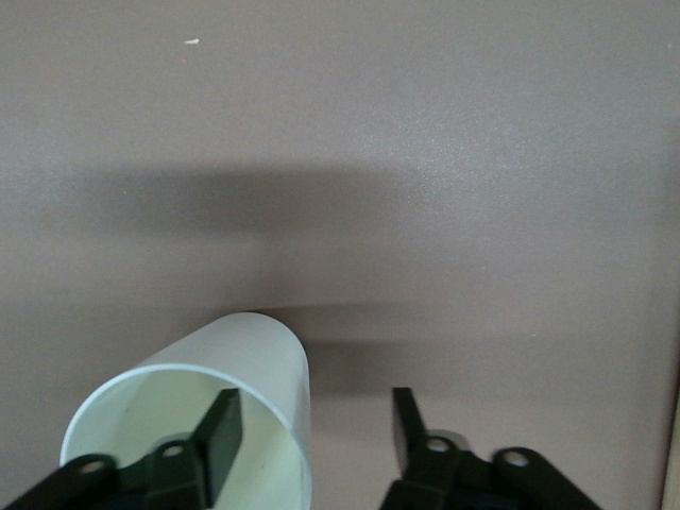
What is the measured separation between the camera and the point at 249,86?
0.179 meters

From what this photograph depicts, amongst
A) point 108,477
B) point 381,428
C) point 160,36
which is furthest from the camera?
point 381,428

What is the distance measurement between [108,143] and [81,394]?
12.6cm

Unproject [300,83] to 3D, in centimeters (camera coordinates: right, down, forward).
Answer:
(-1.8, -7.5, 17.8)

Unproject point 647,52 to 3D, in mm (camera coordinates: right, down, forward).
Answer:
(128, -86, 171)

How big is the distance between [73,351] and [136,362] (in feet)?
0.104

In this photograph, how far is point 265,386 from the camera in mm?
123

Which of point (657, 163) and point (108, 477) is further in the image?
point (657, 163)

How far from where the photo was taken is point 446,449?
11.0cm

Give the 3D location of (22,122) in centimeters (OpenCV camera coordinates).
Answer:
(-14.4, -6.1, 18.4)

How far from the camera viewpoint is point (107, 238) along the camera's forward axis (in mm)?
192

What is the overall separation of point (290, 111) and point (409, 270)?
3.50 inches

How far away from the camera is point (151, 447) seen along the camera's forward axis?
0.161 meters

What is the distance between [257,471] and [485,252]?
13.6cm

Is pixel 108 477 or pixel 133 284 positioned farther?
pixel 133 284

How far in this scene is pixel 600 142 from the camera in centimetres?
17.8

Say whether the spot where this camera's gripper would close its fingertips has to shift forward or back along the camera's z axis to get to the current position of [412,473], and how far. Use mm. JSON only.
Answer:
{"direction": "back", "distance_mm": 66}

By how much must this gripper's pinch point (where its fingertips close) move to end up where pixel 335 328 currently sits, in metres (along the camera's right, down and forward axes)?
(0.007, -0.025, 0.032)

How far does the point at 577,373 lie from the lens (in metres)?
0.195

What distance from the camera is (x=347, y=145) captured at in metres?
0.181

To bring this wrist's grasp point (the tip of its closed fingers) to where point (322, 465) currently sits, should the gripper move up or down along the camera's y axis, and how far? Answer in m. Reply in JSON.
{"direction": "down", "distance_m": 0.047}

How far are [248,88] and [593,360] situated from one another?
20.3 cm

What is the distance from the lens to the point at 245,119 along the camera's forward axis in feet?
0.594

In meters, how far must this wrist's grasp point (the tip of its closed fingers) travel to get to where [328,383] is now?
0.037

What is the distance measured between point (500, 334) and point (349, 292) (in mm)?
74

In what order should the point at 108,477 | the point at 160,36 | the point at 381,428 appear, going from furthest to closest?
the point at 381,428 → the point at 160,36 → the point at 108,477
